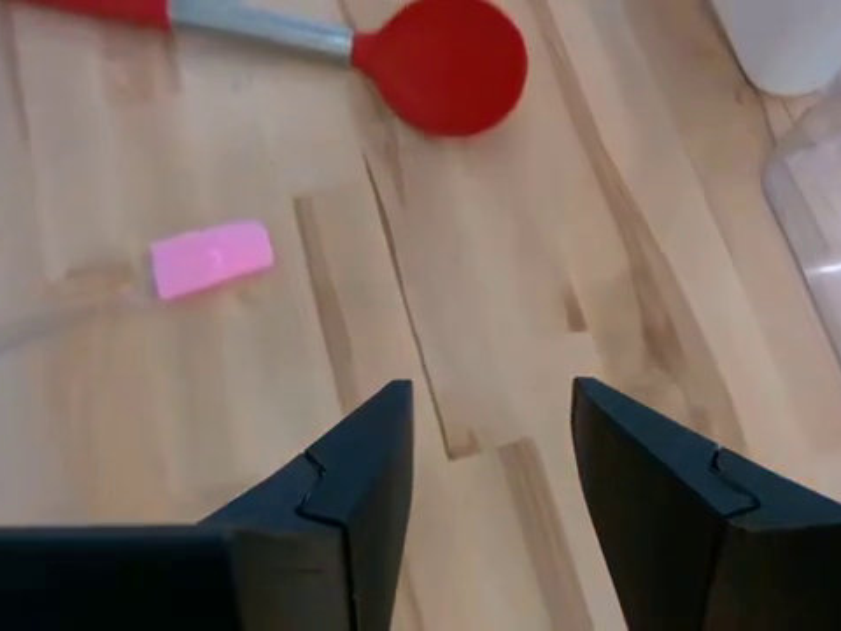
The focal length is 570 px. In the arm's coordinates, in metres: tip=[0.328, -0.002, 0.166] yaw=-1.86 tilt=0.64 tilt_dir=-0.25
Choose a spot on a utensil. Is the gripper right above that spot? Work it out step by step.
Utensil: pixel (442, 58)
Spot straight below the gripper: (479, 449)
Offset right in the image ≈ -0.019 m
Offset up in the image ≈ 0.195 m
Image right, in the arm's axes = (cos(yaw), sin(yaw)) = (cos(-1.86), sin(-1.86)) = (-0.285, -0.958)
Image up, in the arm's axes = (-sin(yaw), cos(yaw)) = (0.958, -0.285)
Move = offset right × image right + offset up × image up = -0.019 × (-0.285, -0.958) + 0.195 × (0.958, -0.285) = (0.192, -0.037) m
Target = tip + move = (0.328, -0.002) + (0.192, -0.037) = (0.520, -0.039) m
Distance to move = √(0.192² + (-0.037)²) = 0.196 m
Lined up (within 0.02 m)? 0.196 ≥ 0.02, so no
